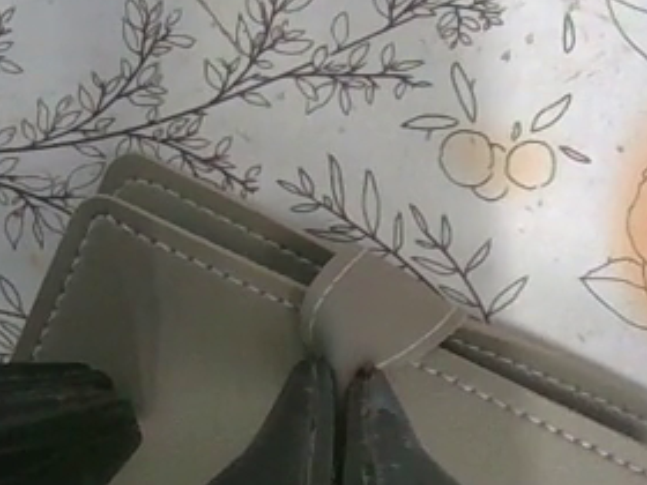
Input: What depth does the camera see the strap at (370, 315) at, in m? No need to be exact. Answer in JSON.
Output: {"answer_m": 0.15}
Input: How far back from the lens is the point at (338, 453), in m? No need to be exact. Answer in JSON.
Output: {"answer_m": 0.11}
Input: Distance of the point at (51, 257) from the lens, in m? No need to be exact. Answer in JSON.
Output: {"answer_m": 0.16}
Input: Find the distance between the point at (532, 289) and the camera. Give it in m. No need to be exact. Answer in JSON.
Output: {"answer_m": 0.17}
